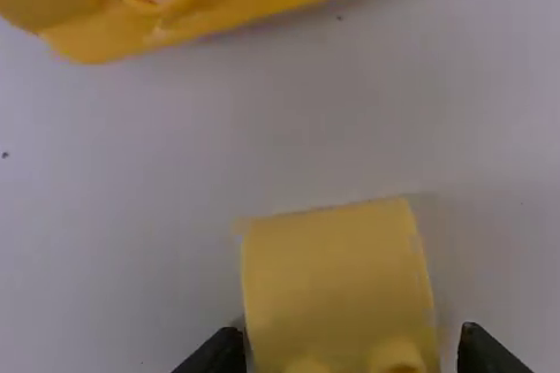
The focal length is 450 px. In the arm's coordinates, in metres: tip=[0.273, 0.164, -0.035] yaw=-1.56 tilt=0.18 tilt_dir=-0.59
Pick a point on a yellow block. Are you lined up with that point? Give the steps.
Yellow block: at (340, 276)
Spot straight below the gripper: (350, 350)
Offset right in the image ≈ -0.003 m
Offset up in the image ≈ 0.023 m
Image right, in the arm's axes = (cos(yaw), sin(yaw)) = (cos(-1.56), sin(-1.56)) = (0.011, -1.000)
Image up, in the arm's axes = (-sin(yaw), cos(yaw)) = (1.000, 0.011)
Move = offset right × image right + offset up × image up = -0.003 × (0.011, -1.000) + 0.023 × (1.000, 0.011) = (0.023, 0.003) m
Target = tip + move = (0.273, 0.164) + (0.023, 0.003) = (0.296, 0.167) m
Distance to move = √(0.023² + 0.003²) = 0.023 m
Lined up (within 0.02 m)? 0.023 ≥ 0.02, so no
